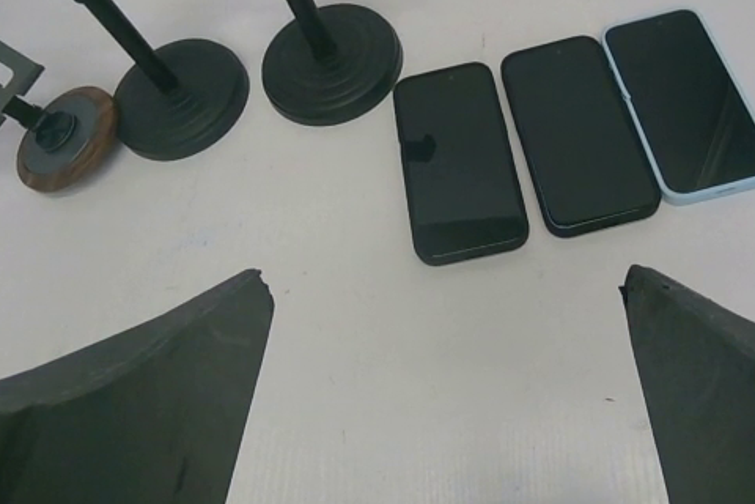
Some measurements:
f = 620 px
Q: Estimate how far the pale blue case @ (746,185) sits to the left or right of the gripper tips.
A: 184mm right
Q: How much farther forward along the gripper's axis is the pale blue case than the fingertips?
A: approx. 173mm
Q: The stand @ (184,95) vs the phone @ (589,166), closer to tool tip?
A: the phone
